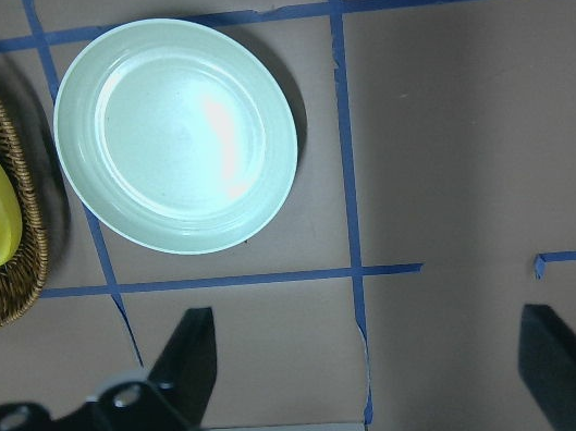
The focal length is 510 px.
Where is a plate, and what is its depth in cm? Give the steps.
Position in the image: (174, 125)
Edges: (86, 47), (264, 225)
Apparent size = sqrt((264 - 86)^2 + (225 - 47)^2) = 252 px
Physical size: about 19.5 cm
Depth = focal length * physical size / apparent size = 510 * 19.5 / 252 = 39.5 cm
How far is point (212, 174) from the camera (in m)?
0.437
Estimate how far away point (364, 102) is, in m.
0.417
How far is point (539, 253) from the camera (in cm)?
46.5
